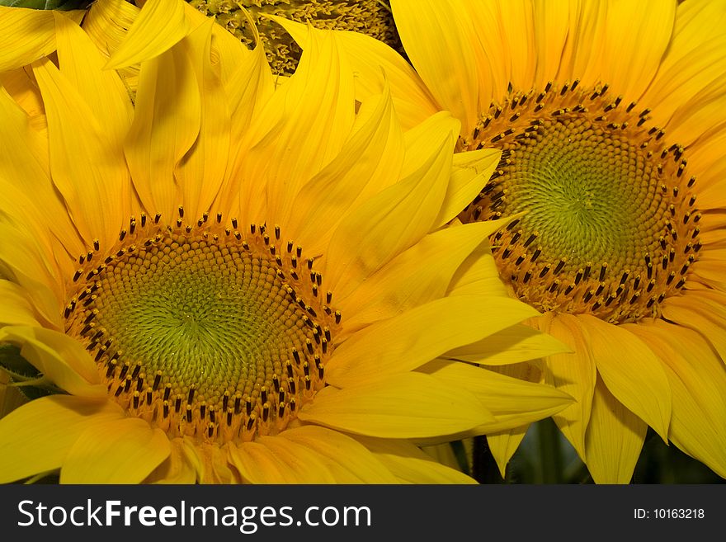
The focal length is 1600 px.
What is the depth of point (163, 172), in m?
0.584
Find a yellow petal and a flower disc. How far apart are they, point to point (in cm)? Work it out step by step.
Yellow petal: at (421, 336), depth ~ 54.3 cm
Flower disc: at (204, 328), depth ~ 56.4 cm
Gap in the image plane ~ 7.6 cm
Depth gap = 56.4 - 54.3 = 2.1 cm
Distance = sqrt(gap in the image plane**2 + depth gap**2) = sqrt(7.6**2 + 2.1**2) = 7.9 cm
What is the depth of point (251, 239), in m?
0.596
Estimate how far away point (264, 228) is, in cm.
59.5
